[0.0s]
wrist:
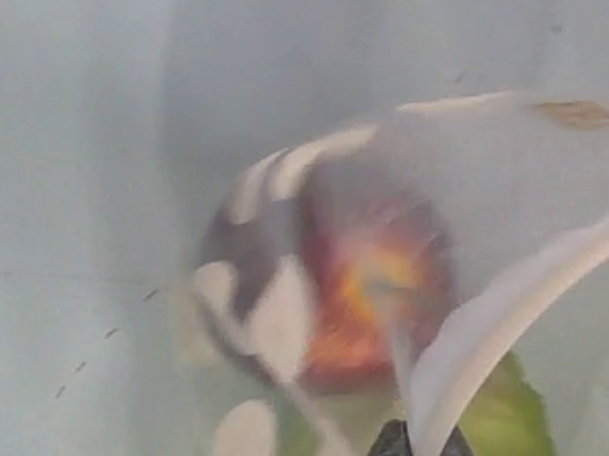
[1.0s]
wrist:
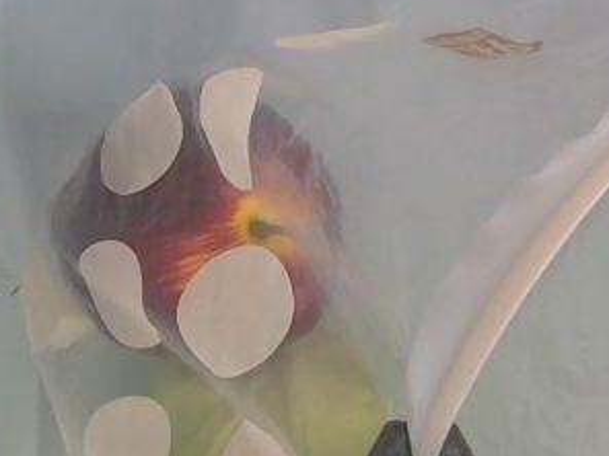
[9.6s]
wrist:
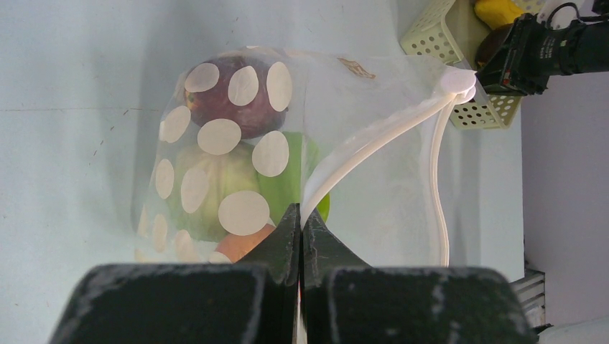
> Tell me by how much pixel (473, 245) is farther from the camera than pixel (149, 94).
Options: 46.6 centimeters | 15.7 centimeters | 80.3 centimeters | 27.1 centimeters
27.1 centimeters
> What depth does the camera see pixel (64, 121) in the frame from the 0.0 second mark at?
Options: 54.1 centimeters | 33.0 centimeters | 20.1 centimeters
33.0 centimeters
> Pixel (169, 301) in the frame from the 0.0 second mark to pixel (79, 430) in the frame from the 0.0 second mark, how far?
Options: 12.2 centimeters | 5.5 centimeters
5.5 centimeters
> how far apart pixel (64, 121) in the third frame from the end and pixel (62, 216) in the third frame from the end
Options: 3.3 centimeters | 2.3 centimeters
3.3 centimeters
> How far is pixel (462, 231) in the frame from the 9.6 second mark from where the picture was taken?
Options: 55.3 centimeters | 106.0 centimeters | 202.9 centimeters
55.3 centimeters
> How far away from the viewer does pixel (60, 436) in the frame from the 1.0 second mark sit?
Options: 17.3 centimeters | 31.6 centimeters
31.6 centimeters
